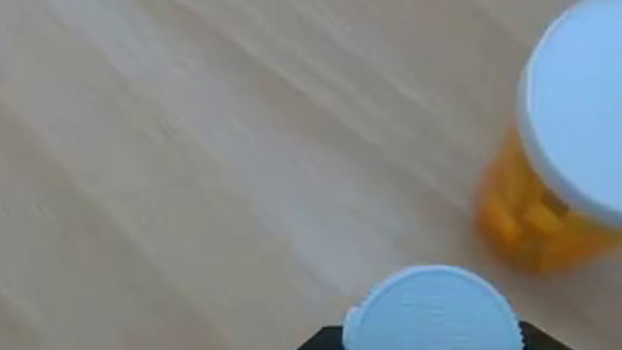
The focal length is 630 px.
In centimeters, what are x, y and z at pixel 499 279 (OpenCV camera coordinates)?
(5.1, 2.8, 16.3)

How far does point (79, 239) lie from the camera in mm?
174

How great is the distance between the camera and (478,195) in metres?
0.169

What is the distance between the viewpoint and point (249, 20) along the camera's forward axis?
0.631 feet

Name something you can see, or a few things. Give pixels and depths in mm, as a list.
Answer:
- orange bottle (613, 139): 105 mm

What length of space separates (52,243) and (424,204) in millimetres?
102

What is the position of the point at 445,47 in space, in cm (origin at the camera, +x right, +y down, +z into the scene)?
(4.0, -3.7, 18.6)

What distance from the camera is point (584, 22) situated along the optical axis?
4.41 inches

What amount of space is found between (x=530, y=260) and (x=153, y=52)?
0.122 m

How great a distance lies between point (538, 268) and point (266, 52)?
0.323 feet

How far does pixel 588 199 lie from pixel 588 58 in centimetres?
2.6

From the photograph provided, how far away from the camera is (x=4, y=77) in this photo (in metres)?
0.191

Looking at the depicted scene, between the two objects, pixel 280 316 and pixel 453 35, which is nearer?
pixel 280 316

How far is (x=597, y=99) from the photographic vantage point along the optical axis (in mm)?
107

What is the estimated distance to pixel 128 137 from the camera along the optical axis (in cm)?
18.3

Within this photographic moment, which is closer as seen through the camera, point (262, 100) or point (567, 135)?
point (567, 135)

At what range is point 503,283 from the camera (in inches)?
6.40

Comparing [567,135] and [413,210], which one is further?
[413,210]
